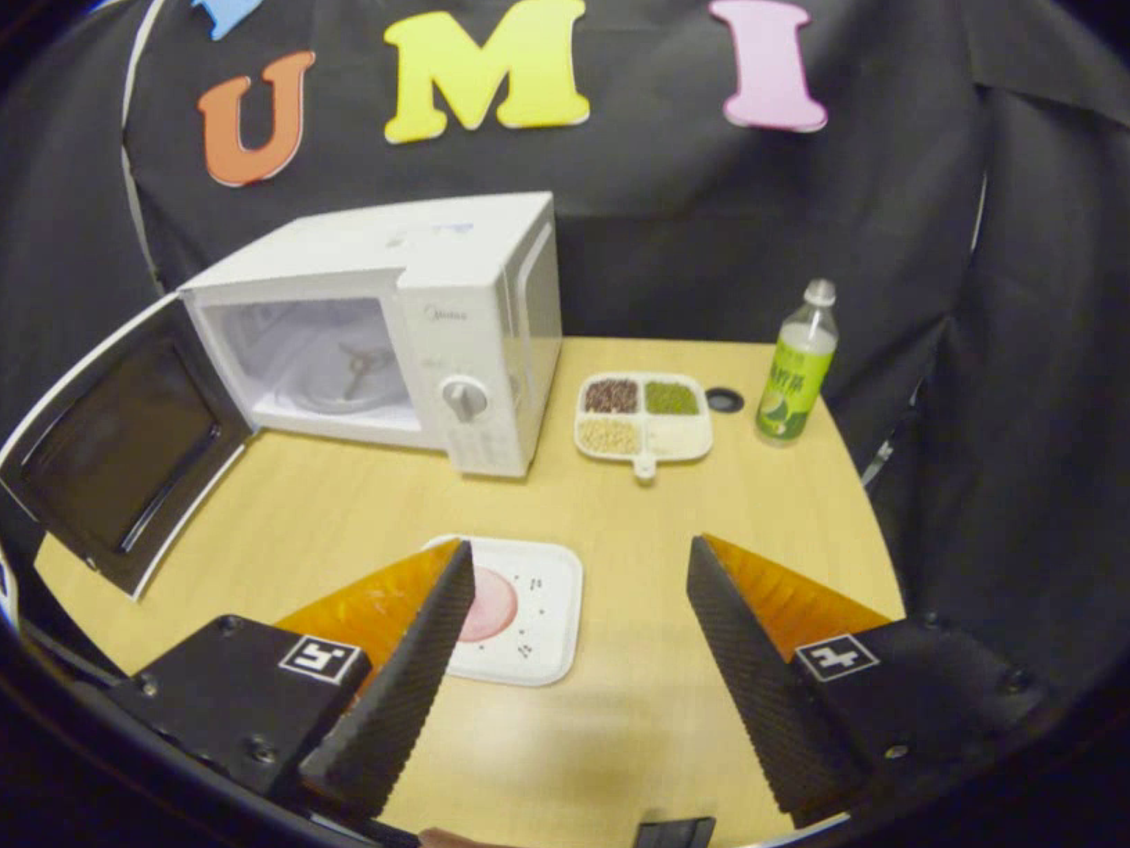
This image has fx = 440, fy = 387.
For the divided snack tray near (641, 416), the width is 16.1 cm.
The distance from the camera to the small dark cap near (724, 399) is 54.7 cm.
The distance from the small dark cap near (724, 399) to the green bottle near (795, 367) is 16.2 cm.
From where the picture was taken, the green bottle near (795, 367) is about 39.2 cm away.
